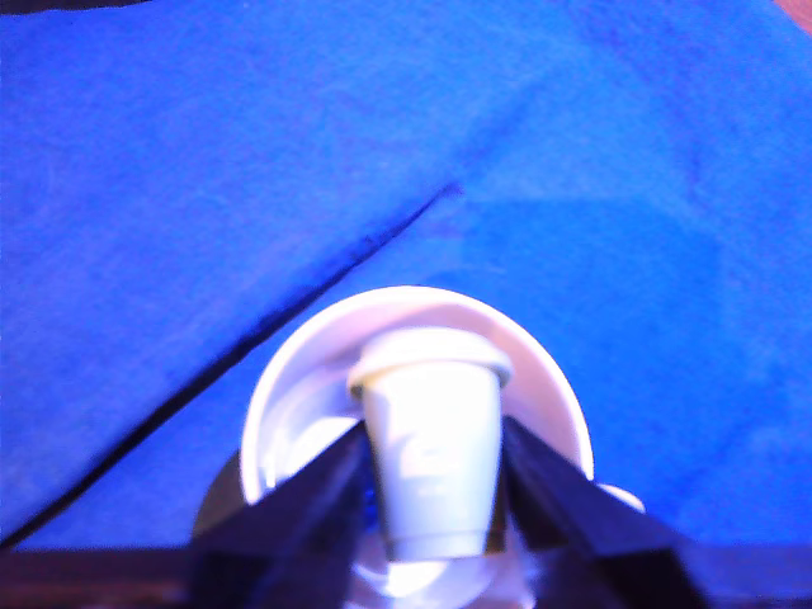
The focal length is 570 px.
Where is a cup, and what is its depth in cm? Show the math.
Pixel: (426, 383)
Endpoints: (430, 327), (430, 560)
Apparent size = 560 - 327 = 233 px
Physical size ≈ 4.3 cm
Distance = focal length * physical size / apparent size = 570 * 4.3 / 233 = 10.5 cm
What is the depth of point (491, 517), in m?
0.11
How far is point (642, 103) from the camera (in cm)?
30.4
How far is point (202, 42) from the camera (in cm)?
26.7
